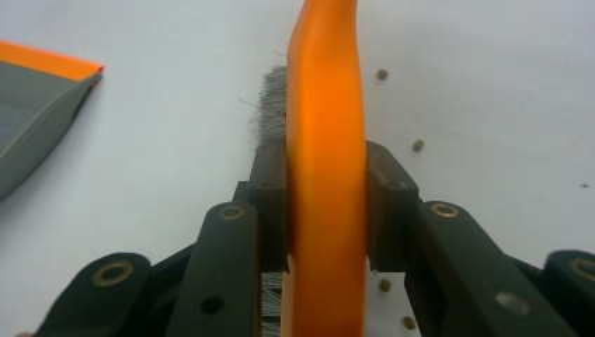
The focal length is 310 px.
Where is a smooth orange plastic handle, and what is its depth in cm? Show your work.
Position in the image: (323, 312)
Edge pixels: (289, 167), (364, 169)
Size in the image = √((364 - 289)² + (169 - 167)²) = 75 px
Actual size ≈ 2.0 cm
Depth = focal length × actual size / size in the image = 310 × 2.0 / 75 = 8.3 cm
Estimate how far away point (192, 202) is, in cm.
15.5
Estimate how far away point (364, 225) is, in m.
0.084
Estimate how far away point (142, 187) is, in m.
0.163
